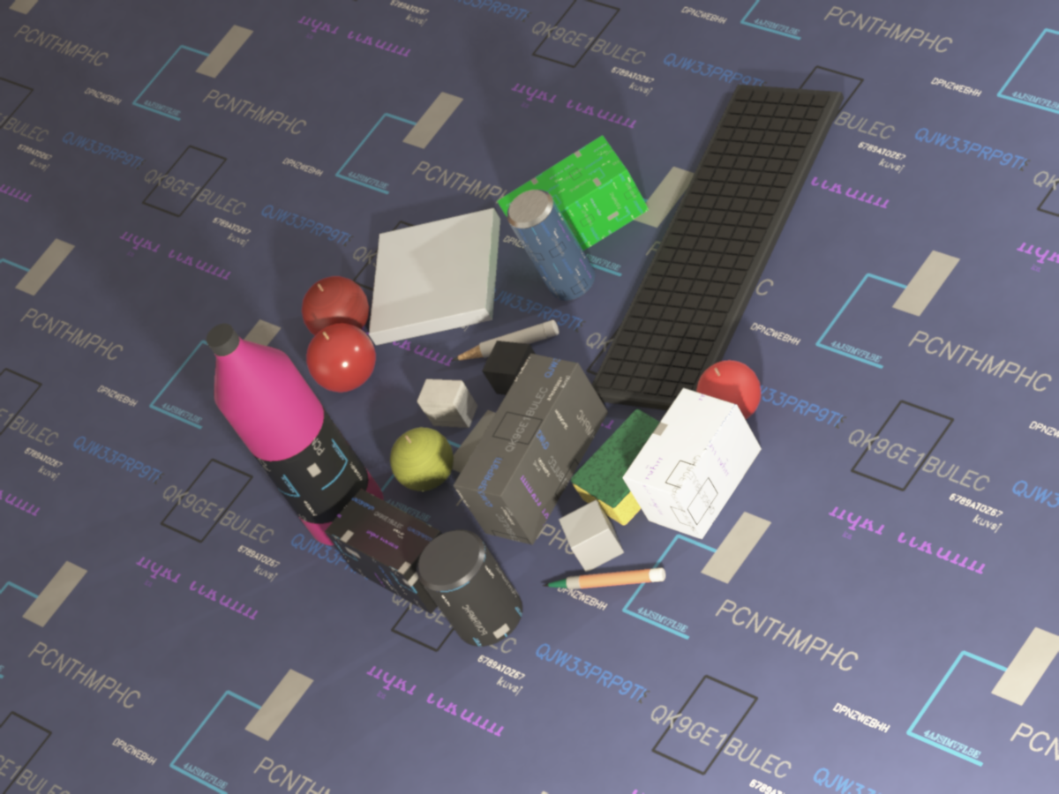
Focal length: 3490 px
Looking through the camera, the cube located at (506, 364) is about 3.7 m away.
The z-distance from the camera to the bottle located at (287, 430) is 3.6 m.
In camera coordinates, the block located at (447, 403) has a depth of 3.7 m.
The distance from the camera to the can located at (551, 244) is 3.7 m.
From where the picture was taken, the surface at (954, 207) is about 3.7 m away.
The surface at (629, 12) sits 4.0 m from the camera.
